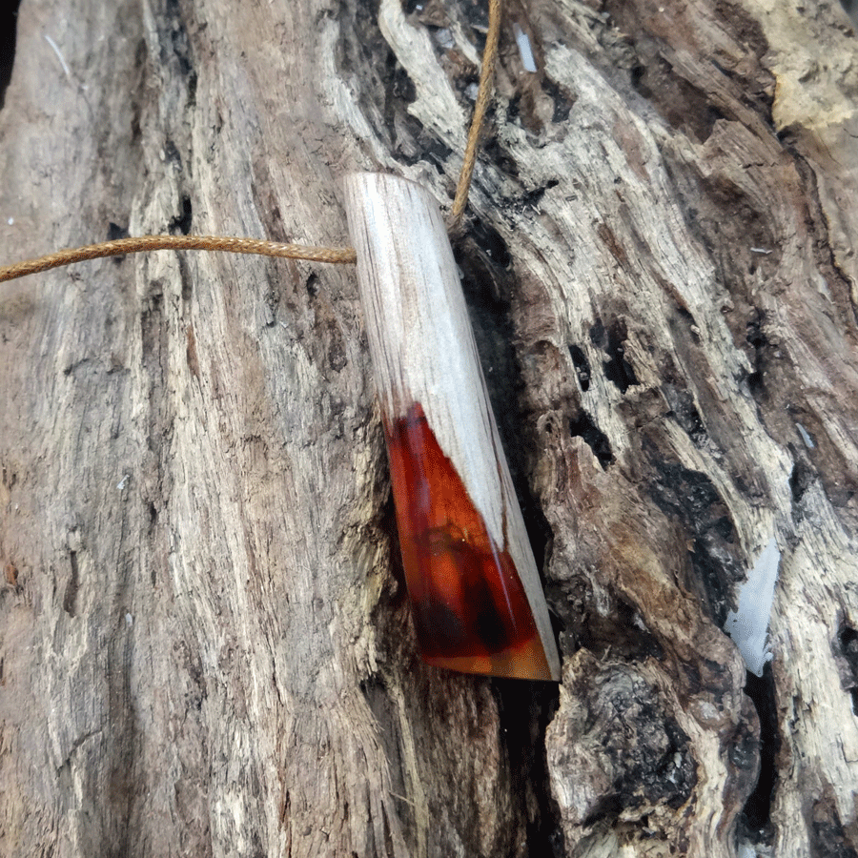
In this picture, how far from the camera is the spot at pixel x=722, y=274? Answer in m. 0.095
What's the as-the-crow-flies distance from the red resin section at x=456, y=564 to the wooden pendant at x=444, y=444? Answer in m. 0.012
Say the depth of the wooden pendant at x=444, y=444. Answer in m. 0.086
